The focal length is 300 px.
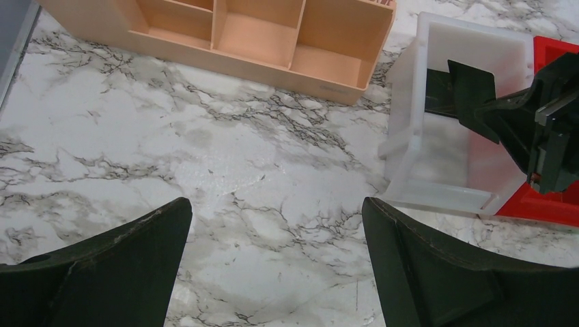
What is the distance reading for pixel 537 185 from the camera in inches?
8.30

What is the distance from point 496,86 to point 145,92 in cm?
38.4

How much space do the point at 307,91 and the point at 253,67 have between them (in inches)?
2.56

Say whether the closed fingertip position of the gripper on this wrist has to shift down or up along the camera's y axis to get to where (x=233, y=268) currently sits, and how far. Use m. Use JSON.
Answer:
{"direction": "down", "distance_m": 0.083}

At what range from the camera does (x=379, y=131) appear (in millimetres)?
341

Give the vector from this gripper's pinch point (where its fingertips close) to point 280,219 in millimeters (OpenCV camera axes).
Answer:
(-6, 37, 162)

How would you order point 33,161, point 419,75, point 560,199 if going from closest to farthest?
point 419,75, point 33,161, point 560,199

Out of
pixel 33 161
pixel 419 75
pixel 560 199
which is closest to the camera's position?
pixel 419 75

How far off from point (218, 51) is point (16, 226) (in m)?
0.26

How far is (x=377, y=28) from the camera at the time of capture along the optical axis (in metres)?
0.29

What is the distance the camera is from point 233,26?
31.3 centimetres

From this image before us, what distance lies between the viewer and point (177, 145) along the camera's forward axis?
0.31 meters

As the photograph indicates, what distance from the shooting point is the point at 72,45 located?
12.58 inches

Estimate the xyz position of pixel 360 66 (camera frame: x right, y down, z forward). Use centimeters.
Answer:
(7.9, -11.8, 34.4)

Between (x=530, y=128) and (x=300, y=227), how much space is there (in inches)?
8.47

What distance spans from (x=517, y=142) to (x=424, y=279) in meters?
0.22

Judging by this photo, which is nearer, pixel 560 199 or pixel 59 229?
pixel 59 229

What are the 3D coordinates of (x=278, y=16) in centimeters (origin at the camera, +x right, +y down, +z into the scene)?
(-1.4, -15.7, 30.4)

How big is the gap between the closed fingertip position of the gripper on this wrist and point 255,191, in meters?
0.17

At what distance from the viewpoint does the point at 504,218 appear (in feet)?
1.11

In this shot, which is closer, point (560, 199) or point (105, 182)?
point (105, 182)

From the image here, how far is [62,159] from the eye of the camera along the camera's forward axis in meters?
0.30

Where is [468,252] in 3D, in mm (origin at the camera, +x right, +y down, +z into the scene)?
(48, 23, 79)

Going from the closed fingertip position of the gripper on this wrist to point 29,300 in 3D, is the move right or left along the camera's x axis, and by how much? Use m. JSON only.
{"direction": "left", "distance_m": 0.043}

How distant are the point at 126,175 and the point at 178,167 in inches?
2.06

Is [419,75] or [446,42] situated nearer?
[419,75]

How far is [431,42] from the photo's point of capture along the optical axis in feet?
1.01
